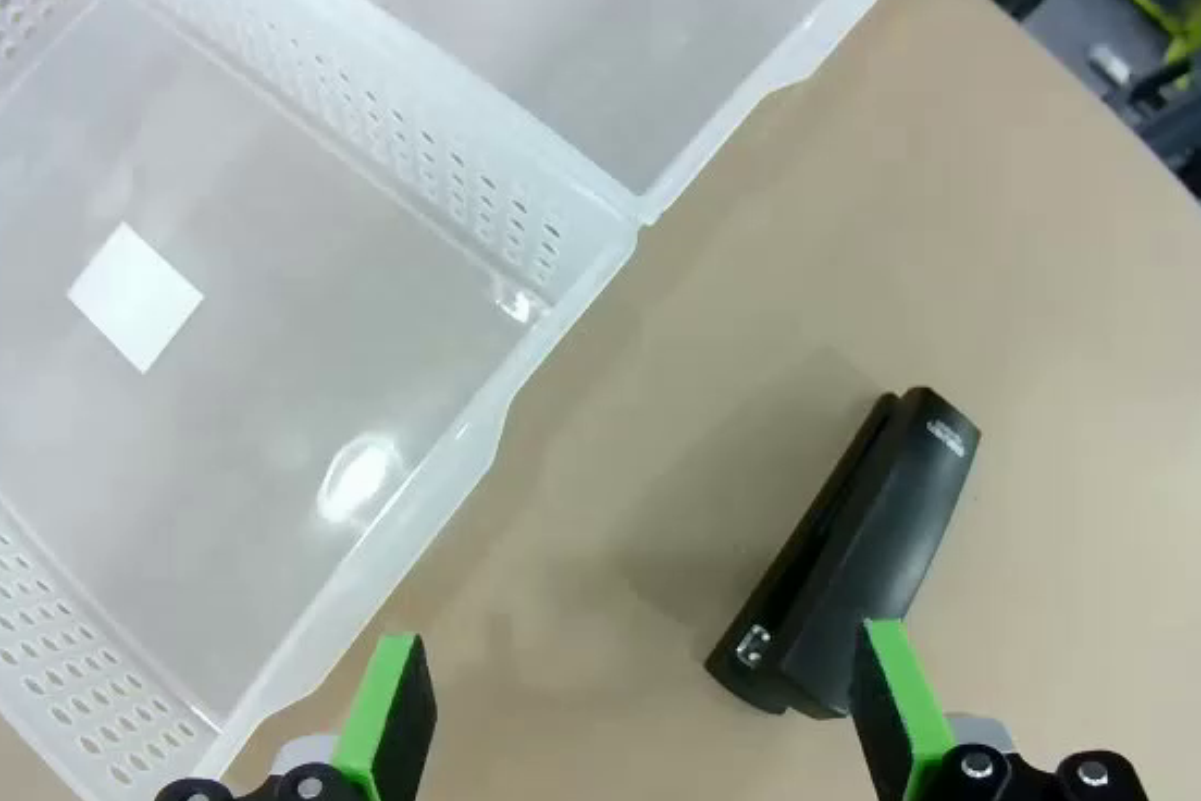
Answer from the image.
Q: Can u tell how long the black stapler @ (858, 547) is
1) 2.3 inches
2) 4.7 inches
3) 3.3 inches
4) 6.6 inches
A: 2)
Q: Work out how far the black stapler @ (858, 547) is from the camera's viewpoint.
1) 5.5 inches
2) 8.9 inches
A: 2)
